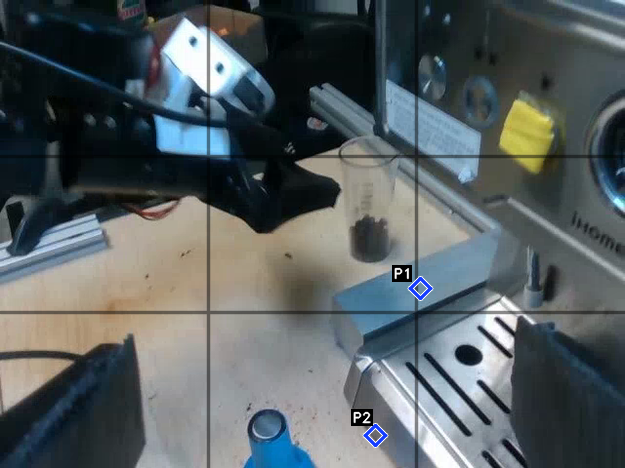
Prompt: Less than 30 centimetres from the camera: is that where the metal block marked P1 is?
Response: No.

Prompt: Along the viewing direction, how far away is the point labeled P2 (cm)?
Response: 42.2 centimetres.

